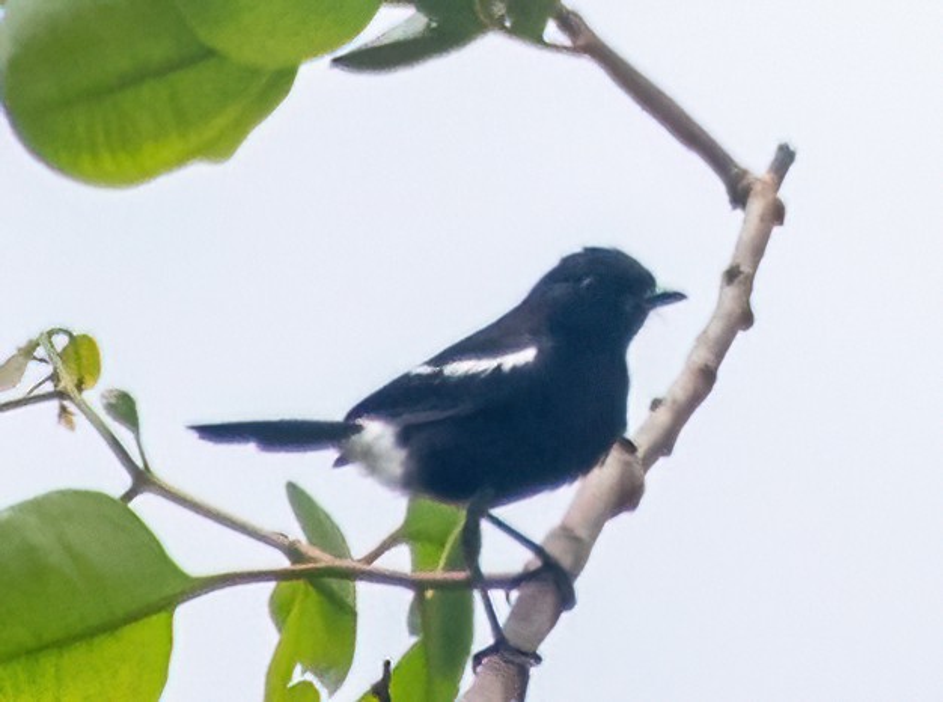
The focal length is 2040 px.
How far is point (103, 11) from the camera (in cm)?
35.0
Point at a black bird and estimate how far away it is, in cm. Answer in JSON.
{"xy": [500, 402], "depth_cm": 51.7}
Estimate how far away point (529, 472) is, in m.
0.505
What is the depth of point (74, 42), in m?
0.350
